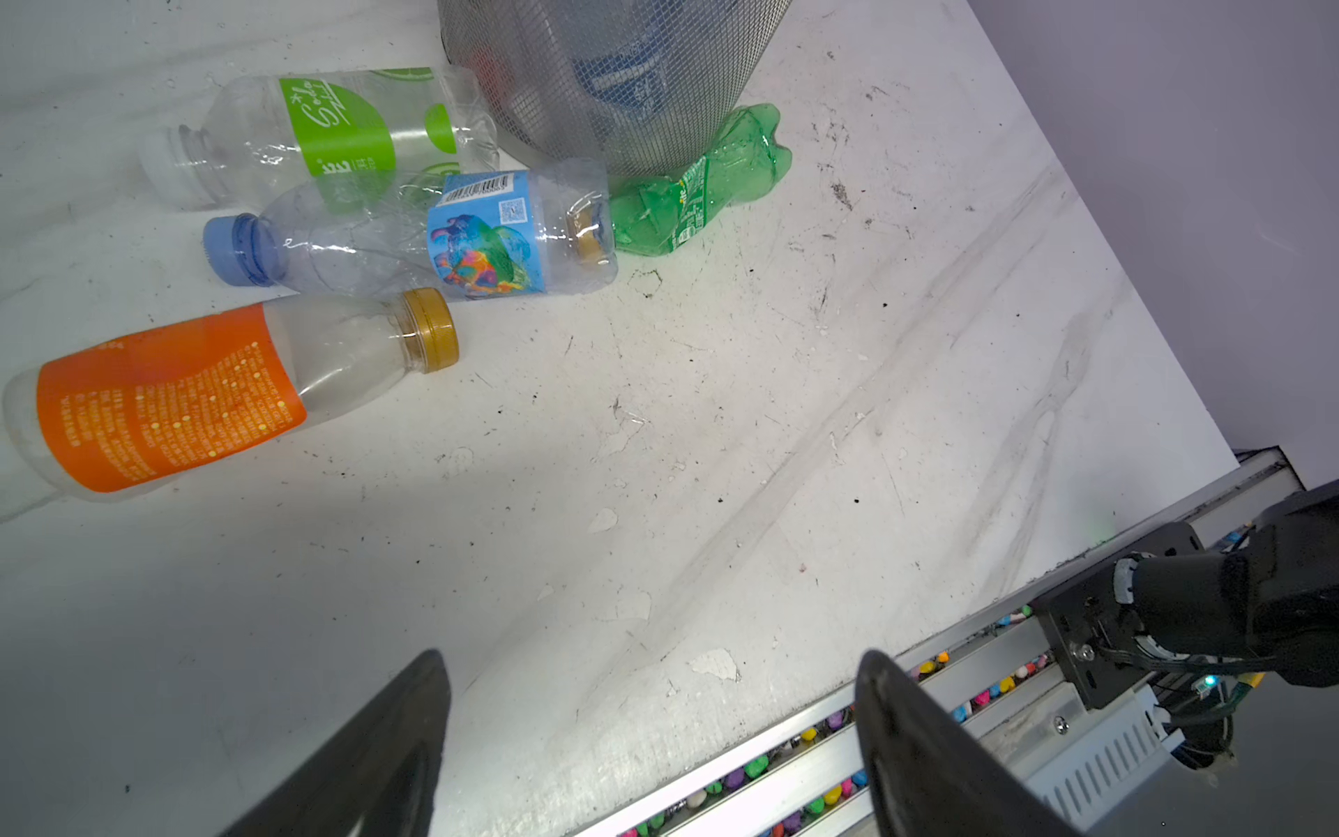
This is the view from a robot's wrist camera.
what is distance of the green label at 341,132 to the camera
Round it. Estimated at 24 centimeters.
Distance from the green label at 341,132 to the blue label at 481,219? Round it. I'd say 9 centimeters.
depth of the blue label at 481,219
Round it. I'd say 22 centimeters.
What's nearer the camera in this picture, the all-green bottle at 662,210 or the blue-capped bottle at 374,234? Going with the blue-capped bottle.
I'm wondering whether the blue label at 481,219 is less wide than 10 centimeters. yep
